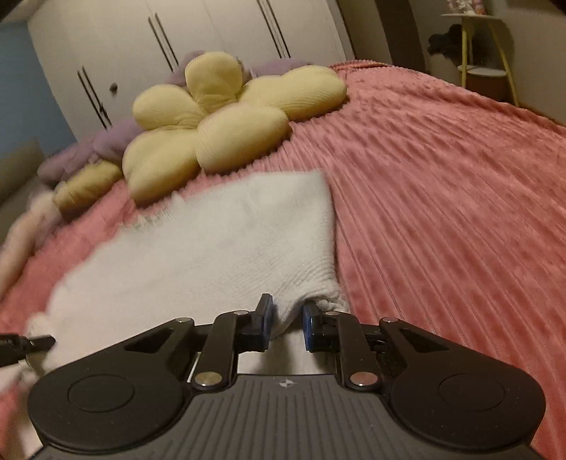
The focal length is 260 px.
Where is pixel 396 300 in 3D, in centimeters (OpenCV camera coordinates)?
(6.0, 3.3, 13.0)

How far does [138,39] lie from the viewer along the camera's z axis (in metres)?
1.333

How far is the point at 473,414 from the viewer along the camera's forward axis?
35mm

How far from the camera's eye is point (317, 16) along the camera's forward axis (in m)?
1.373

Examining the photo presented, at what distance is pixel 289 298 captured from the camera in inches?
5.33

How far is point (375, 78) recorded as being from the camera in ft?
1.642

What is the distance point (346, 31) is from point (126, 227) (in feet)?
6.513

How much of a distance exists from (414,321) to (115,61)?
2.396 metres

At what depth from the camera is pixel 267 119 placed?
34.5 centimetres

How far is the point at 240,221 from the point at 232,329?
0.157m

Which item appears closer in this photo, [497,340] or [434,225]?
[497,340]

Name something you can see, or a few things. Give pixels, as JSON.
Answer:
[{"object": "yellow flower pillow", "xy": [212, 120]}]

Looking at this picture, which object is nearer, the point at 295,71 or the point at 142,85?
the point at 295,71

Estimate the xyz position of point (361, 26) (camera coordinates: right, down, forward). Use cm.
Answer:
(101.2, -281.3, 253.3)

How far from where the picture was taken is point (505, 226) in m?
0.129

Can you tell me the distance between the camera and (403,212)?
0.175m

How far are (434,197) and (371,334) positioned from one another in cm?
13.7

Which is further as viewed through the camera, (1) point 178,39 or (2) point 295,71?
(1) point 178,39
